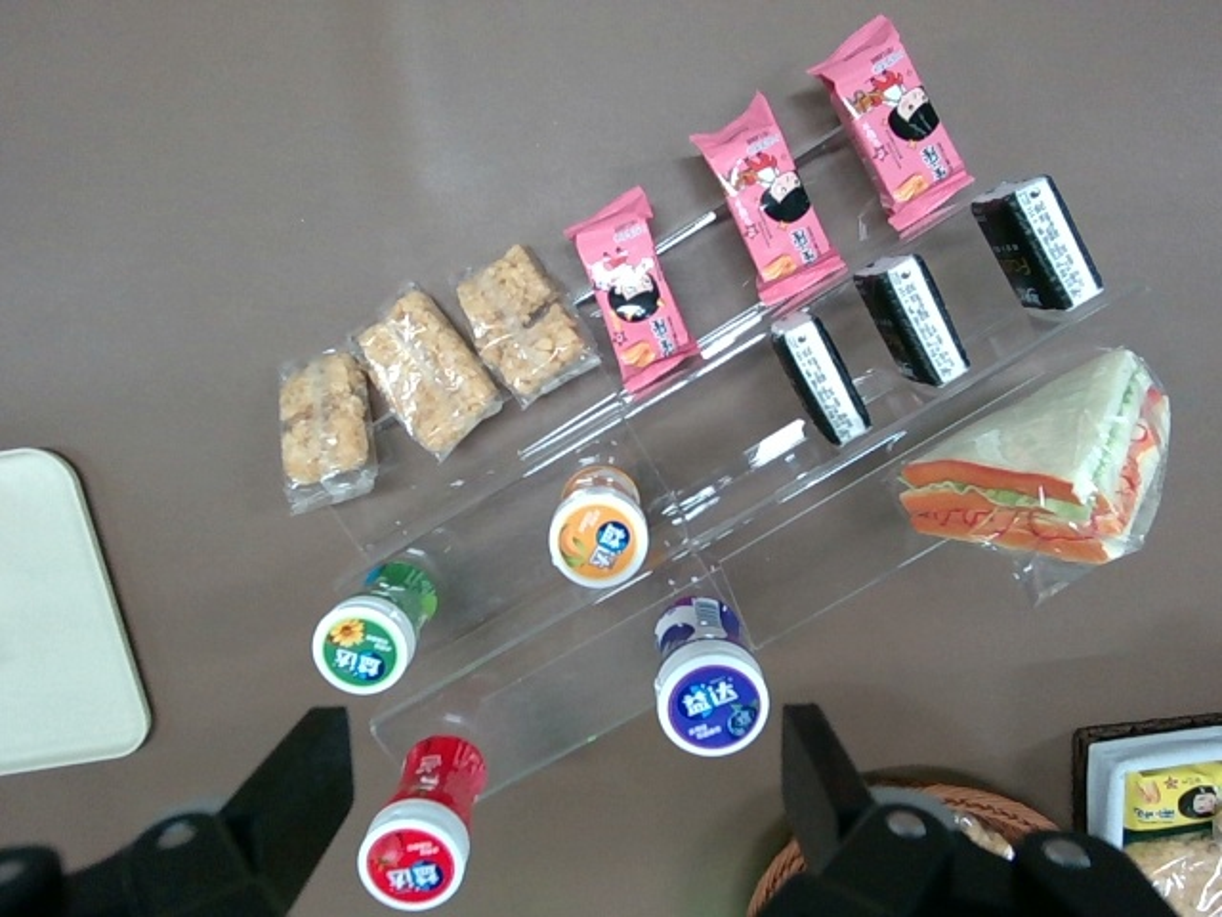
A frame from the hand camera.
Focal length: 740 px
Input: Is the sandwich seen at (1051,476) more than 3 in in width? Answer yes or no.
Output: yes
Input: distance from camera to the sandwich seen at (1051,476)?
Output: 327 mm
